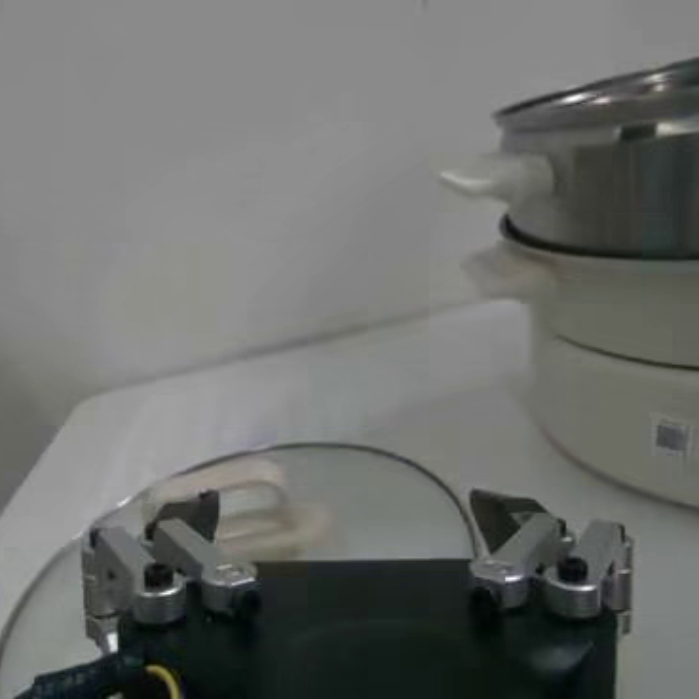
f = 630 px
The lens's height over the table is 9.6 in.
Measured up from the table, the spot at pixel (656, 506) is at 0.0 in.
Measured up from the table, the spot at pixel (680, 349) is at 3.9 in.
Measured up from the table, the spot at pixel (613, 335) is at 4.0 in.
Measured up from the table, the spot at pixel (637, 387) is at 3.0 in.
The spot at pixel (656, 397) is 2.9 in above the table.
